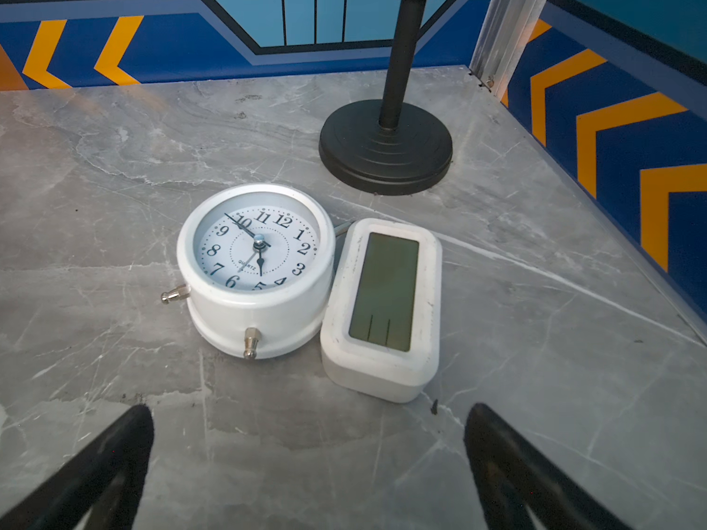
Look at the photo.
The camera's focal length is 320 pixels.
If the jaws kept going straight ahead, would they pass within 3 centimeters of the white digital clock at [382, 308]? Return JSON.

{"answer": false}

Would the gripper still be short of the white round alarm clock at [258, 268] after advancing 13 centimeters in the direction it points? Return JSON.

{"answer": false}

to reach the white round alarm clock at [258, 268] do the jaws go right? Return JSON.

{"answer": false}

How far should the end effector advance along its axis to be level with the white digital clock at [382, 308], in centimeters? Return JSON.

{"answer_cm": 6.3}

